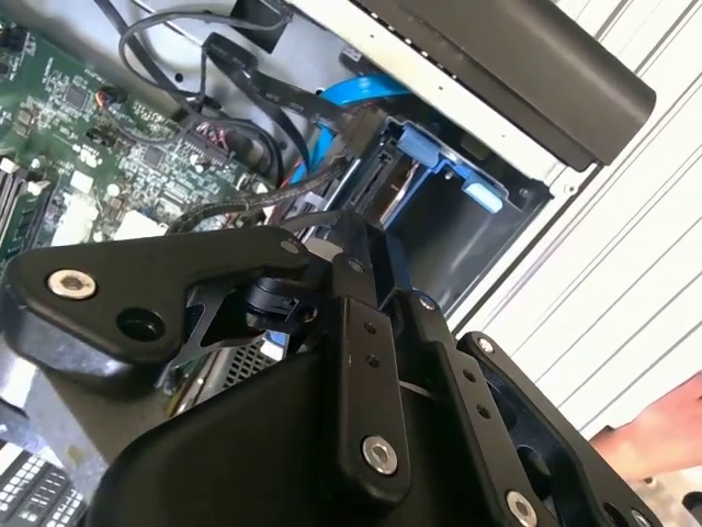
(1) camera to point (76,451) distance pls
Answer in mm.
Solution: 62 millimeters
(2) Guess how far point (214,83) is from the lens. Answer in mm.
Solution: 300 millimeters
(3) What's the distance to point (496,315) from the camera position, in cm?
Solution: 37.0 centimeters
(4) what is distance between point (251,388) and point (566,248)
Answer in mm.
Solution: 331 millimeters
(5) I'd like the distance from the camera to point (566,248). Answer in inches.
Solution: 13.5 inches
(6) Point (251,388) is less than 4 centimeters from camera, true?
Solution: no
